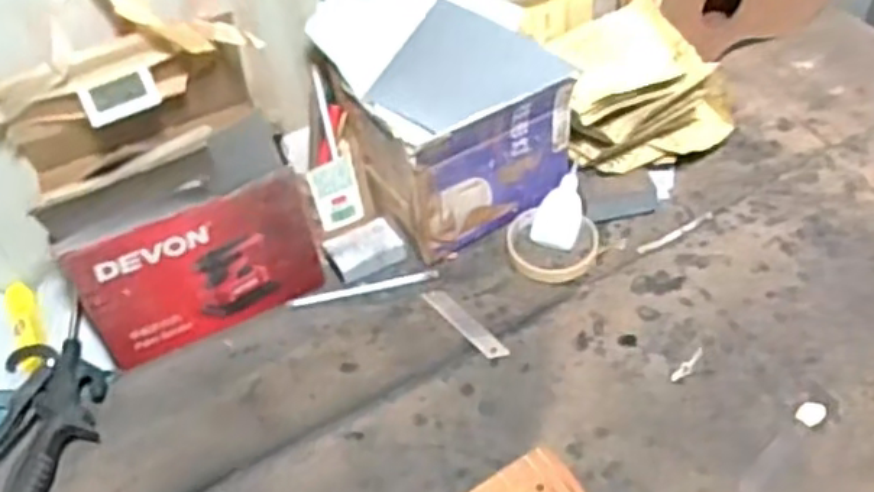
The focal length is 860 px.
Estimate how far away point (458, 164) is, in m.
0.724
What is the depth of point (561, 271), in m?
0.789
